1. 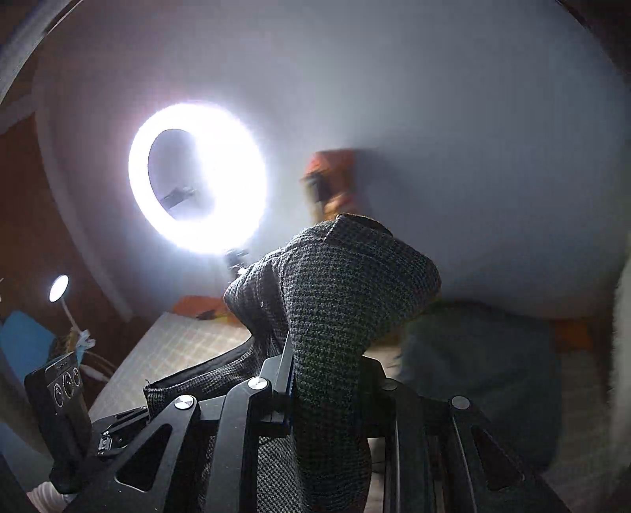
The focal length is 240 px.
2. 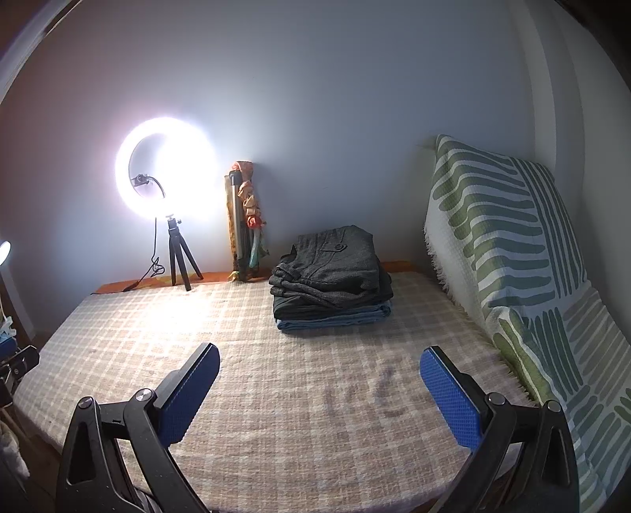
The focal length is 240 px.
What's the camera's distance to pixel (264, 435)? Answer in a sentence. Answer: Relative to the camera, pixel (264, 435) sits at a depth of 27.1 cm.
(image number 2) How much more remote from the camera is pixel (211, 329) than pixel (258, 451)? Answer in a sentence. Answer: The additional distance from the camera to pixel (211, 329), beyond pixel (258, 451), is 22.4 cm.
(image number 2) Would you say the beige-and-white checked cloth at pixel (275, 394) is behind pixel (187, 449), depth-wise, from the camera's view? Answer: Yep
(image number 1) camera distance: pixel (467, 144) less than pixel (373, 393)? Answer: Nope
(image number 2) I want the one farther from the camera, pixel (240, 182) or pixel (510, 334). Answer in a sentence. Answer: Ranking pixel (240, 182) and pixel (510, 334) by depth, the farther comes out as pixel (240, 182).
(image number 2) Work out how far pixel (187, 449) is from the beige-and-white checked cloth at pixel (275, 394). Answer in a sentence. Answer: The distance from pixel (187, 449) to the beige-and-white checked cloth at pixel (275, 394) is 16.4 cm.
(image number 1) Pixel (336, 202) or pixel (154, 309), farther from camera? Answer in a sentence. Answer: Ranking pixel (336, 202) and pixel (154, 309) by depth, the farther comes out as pixel (154, 309).
